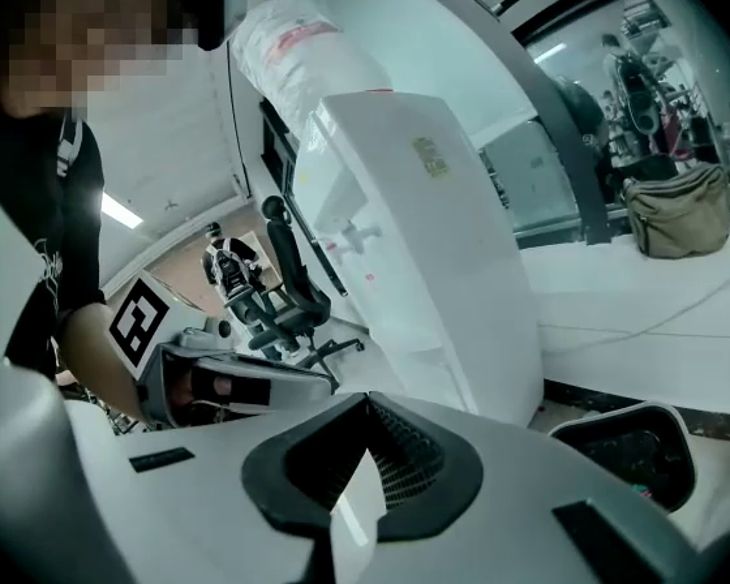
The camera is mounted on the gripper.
- camera range to the surface at (x=240, y=235): 121.6 inches
- camera range to the surface at (x=360, y=224): 11.8 inches
- camera range to the surface at (x=413, y=275): 9.3 inches
